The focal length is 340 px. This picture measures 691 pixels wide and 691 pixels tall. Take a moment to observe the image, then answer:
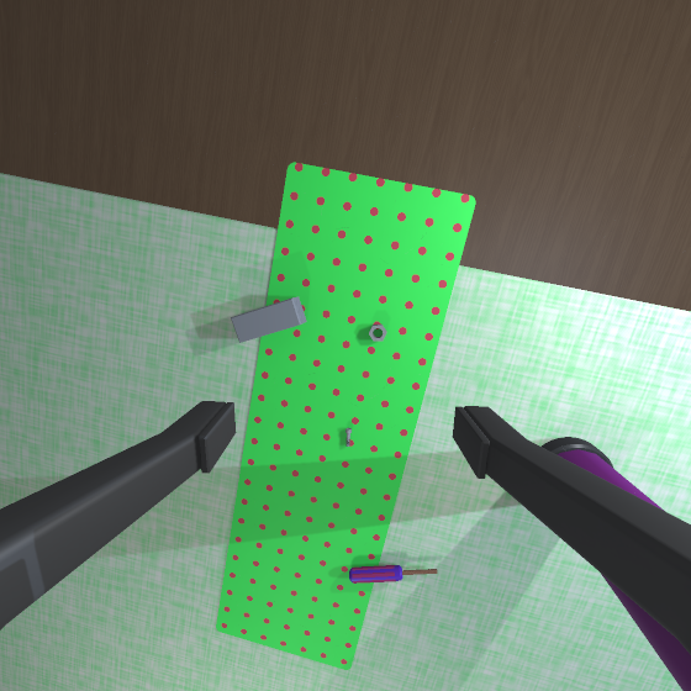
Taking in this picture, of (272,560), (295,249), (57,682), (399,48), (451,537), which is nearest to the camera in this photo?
(295,249)

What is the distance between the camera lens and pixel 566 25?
1013mm

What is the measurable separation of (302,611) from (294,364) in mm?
383

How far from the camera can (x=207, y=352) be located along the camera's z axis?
45.6 centimetres

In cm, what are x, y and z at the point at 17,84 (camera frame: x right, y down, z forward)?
(-119.2, -95.0, 124.1)

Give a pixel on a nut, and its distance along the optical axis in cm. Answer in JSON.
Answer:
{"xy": [378, 338], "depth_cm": 41.3}

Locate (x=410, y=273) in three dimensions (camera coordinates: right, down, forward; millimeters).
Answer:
(77, -86, 404)

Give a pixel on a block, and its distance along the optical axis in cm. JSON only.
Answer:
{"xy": [269, 320], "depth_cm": 40.4}

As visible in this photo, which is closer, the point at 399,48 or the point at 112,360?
the point at 112,360

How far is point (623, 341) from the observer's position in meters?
0.39

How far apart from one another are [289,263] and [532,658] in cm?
64.1

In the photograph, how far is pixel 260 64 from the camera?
113.2 cm

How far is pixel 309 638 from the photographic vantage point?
0.52 meters

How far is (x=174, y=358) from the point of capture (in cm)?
46.4

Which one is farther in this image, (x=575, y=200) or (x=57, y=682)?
(x=575, y=200)

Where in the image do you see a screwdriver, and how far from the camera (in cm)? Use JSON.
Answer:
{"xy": [383, 574], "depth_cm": 46.5}

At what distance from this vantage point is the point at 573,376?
405mm

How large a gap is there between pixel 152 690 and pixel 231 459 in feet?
1.55

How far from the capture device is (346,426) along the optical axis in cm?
45.0

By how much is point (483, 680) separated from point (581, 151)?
53.14 inches
